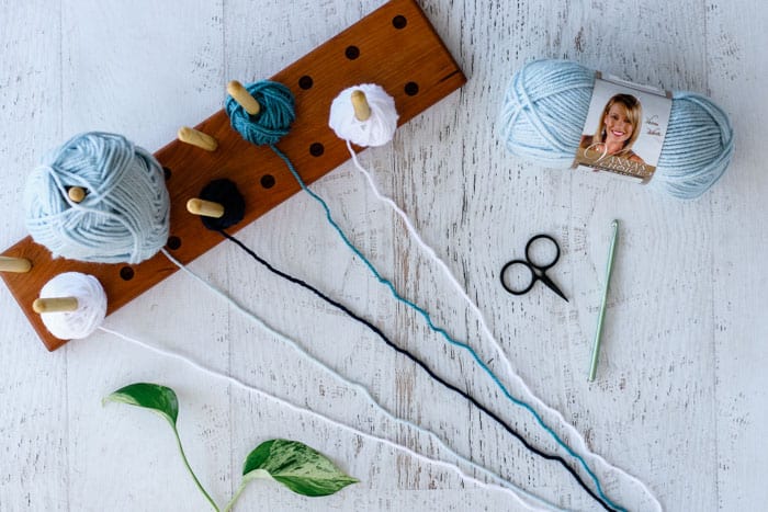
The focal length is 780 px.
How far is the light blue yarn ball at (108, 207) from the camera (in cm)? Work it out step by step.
Edges: (24, 197), (169, 197)
Real size ≈ 13.9 cm
Size in pixels = 169 - 24 = 145 px
Depth = focal length * real size / size in pixels = 780 * 13.9 / 145 = 74.8 cm
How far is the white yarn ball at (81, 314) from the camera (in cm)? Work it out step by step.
Edges: (73, 271), (73, 340)
Real size ≈ 7.2 cm
Size in pixels = 340 - 271 = 69 px
Depth = focal length * real size / size in pixels = 780 * 7.2 / 69 = 81.4 cm
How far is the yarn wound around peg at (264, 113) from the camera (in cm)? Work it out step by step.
Edges: (224, 109), (296, 109)
Real size ≈ 7.4 cm
Size in pixels = 296 - 224 = 72 px
Depth = focal length * real size / size in pixels = 780 * 7.4 / 72 = 80.2 cm
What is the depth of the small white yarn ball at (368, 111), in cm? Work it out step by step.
Edges: (328, 117), (399, 117)
Real size ≈ 7.3 cm
Size in pixels = 399 - 328 = 71 px
Depth = focal length * real size / size in pixels = 780 * 7.3 / 71 = 80.2 cm
